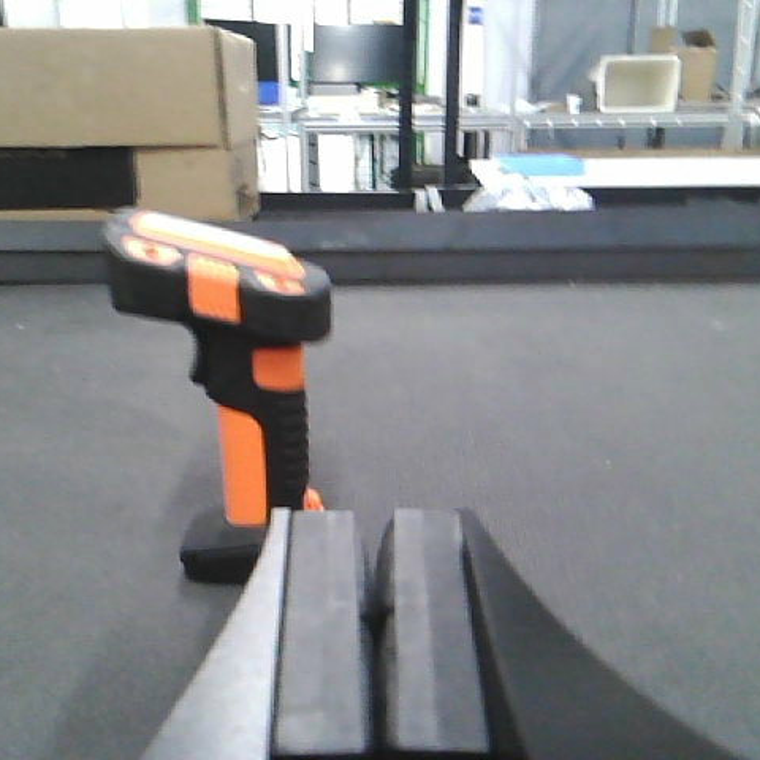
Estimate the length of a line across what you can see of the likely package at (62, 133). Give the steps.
Actual size ≈ 21.9 cm
Edges: (62, 30), (62, 217)
Apparent size = 217 - 30 = 187 px
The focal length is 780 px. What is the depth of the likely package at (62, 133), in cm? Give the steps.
Depth = focal length * actual size / apparent size = 780 * 21.9 / 187 = 91.3 cm
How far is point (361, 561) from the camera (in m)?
0.104
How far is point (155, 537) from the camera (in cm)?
44.5
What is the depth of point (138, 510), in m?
0.473
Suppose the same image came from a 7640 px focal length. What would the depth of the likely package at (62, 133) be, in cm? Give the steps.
Depth = focal length * actual size / apparent size = 7640 * 21.9 / 187 = 894.7 cm
